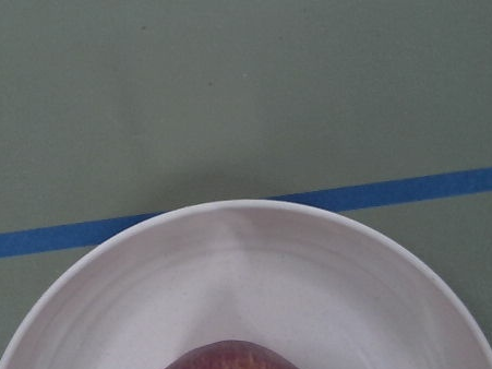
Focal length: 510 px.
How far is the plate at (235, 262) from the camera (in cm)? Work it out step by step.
Actual size: about 16.3 cm
Edges: (25, 318), (472, 318)
Apparent size = 472 - 25 = 447 px
Depth = focal length * actual size / apparent size = 510 * 16.3 / 447 = 18.6 cm
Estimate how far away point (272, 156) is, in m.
0.211
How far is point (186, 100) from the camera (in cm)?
21.1
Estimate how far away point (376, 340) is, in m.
0.204
